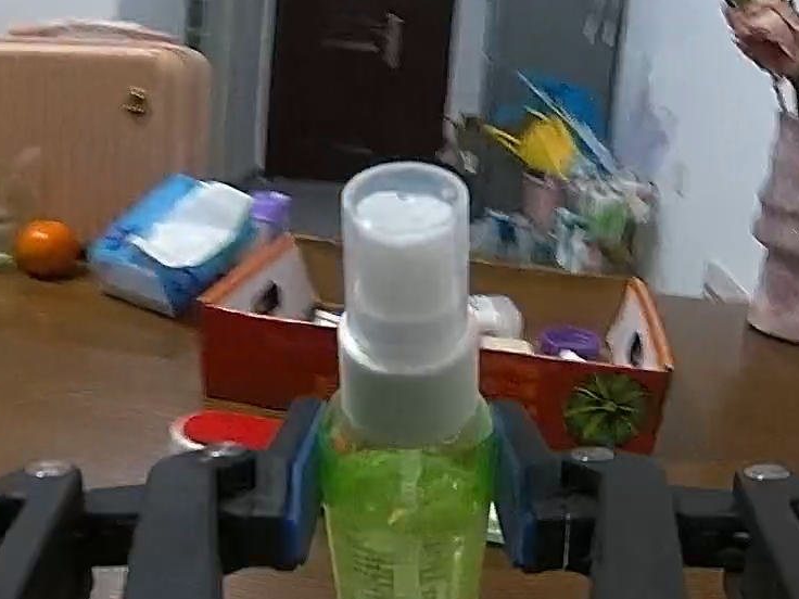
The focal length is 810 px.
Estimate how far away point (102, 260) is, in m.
0.72
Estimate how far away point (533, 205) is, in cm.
307.7
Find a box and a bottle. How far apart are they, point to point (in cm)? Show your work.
Box: at (263, 346), depth ≈ 54.8 cm
Bottle: at (407, 455), depth ≈ 11.8 cm
Difference in the image plane ≈ 11.2 cm
Depth difference = 54.8 - 11.8 = 43.0 cm
Total distance = √(difference in the image plane² + depth difference²) = √(11.2² + 43.0²) = 44.4 cm
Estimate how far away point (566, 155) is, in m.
2.84
